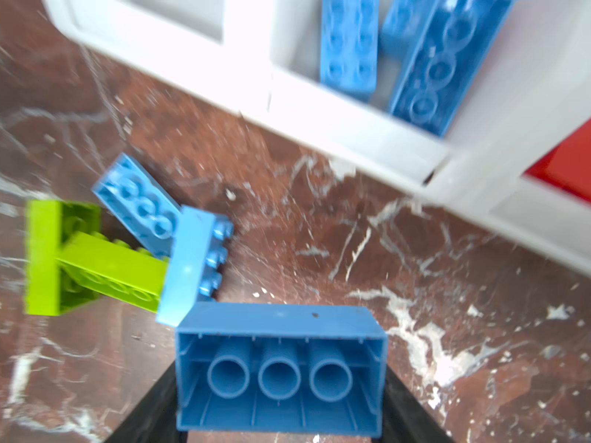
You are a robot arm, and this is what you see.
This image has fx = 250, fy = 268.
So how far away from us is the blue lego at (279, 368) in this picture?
81 millimeters

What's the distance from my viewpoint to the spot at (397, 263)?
168 millimeters

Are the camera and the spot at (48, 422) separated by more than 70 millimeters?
yep

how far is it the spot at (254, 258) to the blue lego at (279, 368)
92 millimeters

